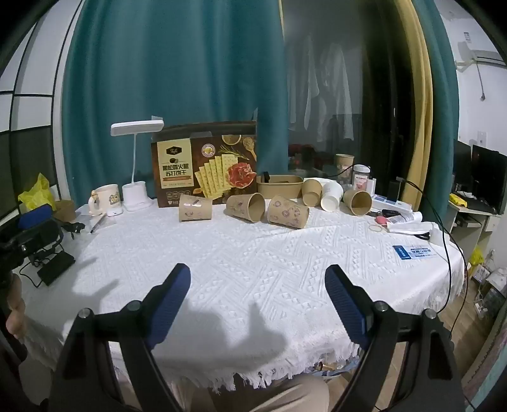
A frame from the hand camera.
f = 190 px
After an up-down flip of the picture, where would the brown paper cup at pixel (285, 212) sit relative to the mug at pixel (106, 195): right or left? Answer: right
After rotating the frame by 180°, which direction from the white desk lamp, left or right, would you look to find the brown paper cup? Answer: left
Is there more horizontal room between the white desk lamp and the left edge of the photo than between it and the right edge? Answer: no
